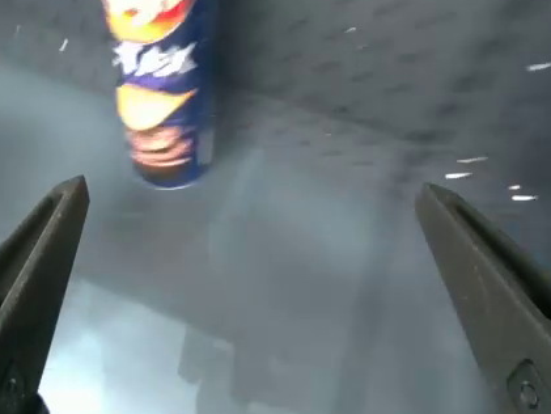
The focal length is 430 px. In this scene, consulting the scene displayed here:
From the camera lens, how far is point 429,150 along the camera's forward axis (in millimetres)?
298

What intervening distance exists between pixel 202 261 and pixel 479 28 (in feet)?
0.725

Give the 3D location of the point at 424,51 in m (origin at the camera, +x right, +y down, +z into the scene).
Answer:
(0.082, -0.087, 0.249)

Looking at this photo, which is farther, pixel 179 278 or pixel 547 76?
pixel 179 278

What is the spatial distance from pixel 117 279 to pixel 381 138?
0.689 feet

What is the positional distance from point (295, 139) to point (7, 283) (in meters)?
0.272

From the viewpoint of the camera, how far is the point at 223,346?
0.915 feet

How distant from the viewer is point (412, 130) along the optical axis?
29.0 cm

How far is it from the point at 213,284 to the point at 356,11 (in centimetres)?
19.6

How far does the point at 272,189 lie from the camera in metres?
0.355

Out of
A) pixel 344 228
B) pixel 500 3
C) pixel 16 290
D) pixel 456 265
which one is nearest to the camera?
pixel 16 290

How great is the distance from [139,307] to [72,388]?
6.4 cm

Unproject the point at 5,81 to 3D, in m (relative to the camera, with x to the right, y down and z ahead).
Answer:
(-0.263, -0.122, 0.385)

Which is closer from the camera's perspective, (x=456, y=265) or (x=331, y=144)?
(x=456, y=265)

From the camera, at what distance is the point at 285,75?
294 millimetres

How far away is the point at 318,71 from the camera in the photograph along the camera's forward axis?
0.283 metres

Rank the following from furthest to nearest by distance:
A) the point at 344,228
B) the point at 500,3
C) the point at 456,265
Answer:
the point at 344,228
the point at 500,3
the point at 456,265

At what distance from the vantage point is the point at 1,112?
0.364 m

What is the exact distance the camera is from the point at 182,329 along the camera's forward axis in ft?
0.921

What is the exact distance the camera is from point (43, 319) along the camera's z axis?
0.084 metres

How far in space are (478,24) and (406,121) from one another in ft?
0.237

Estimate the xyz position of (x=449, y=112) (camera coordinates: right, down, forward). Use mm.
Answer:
(104, -58, 271)
